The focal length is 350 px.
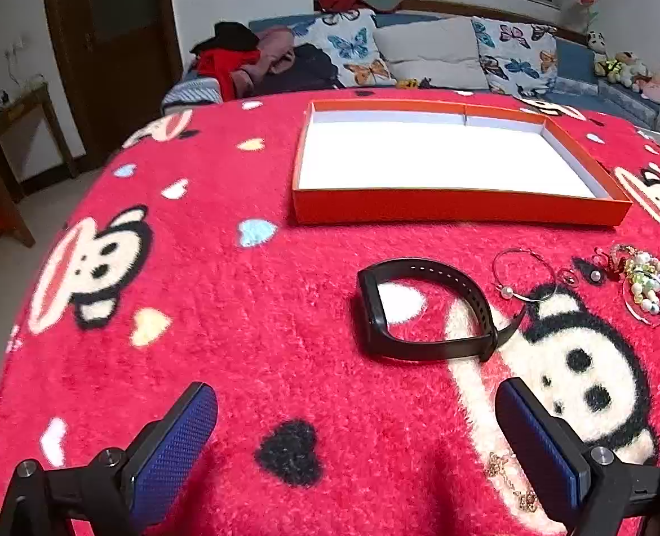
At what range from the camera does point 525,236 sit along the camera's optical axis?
24.0 centimetres

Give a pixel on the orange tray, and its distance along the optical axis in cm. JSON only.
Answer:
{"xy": [462, 213], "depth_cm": 24.6}

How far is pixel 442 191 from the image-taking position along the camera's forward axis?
9.12 inches

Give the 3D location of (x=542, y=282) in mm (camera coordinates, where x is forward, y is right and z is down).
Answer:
(206, 145, 9)

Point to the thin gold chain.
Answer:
(510, 480)

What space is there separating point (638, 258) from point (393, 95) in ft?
1.30

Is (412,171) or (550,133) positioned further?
(550,133)

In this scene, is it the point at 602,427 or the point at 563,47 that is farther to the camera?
the point at 563,47

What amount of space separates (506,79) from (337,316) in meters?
1.96

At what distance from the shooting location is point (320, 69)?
131.1cm

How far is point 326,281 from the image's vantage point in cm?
21.9

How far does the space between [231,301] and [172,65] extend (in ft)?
6.79

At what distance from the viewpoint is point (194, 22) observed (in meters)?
1.50

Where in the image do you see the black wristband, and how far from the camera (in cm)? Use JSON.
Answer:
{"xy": [428, 311], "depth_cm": 19.7}

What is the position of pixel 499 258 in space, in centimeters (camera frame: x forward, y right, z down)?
(22.3, 11.8, -0.7)

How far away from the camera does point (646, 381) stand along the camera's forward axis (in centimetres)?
14.2

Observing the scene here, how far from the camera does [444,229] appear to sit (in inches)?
9.74

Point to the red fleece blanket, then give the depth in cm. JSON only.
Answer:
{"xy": [253, 342], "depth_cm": 19.0}

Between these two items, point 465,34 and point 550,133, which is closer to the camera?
point 550,133

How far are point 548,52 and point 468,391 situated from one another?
226.0cm

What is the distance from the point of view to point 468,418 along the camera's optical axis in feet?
0.49
